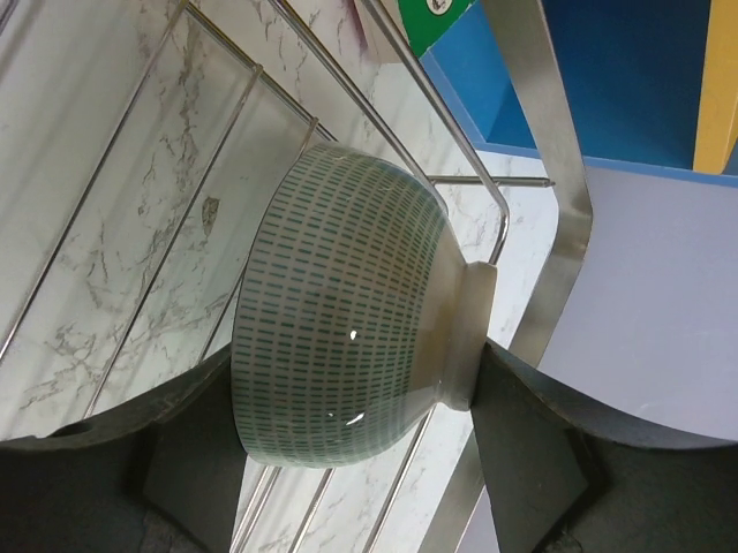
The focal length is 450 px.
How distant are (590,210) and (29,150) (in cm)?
18.6

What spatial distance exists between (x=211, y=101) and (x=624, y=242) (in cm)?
51.1

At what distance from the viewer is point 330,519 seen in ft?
1.06

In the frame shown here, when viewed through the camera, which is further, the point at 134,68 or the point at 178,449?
the point at 134,68

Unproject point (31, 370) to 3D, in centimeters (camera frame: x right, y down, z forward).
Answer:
(-11.0, 3.1, 14.6)

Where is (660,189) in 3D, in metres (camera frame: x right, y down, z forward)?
(0.342, -0.103, 0.521)

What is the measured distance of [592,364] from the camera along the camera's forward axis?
50.8 centimetres

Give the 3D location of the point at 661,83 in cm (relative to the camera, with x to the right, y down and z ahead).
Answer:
(16.5, -10.9, 25.0)

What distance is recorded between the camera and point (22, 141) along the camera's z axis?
0.415 feet

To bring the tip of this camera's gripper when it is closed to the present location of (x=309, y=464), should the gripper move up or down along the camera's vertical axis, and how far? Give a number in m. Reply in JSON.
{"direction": "down", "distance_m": 0.030}

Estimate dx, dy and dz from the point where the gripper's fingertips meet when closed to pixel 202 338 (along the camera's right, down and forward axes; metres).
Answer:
(-0.069, 0.005, 0.044)

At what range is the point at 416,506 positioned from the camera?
1.449 feet

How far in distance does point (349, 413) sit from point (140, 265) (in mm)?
101

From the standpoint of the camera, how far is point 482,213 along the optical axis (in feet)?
1.17

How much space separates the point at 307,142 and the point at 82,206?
96 mm

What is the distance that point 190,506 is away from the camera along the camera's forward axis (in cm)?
8.4

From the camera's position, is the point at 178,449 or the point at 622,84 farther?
the point at 622,84

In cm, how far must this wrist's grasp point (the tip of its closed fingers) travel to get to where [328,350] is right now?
4.1

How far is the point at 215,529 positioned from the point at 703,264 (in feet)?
1.81

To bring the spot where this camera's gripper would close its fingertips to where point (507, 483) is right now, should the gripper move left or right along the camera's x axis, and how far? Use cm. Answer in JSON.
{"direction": "right", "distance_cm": 3.2}

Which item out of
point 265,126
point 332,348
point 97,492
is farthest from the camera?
point 265,126

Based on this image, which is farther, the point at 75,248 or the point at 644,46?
the point at 644,46

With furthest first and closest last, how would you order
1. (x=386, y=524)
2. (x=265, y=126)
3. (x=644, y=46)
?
1. (x=386, y=524)
2. (x=644, y=46)
3. (x=265, y=126)

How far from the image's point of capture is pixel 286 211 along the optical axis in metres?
0.11

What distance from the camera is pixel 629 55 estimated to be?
0.27m

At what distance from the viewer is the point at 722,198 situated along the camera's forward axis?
0.48 m
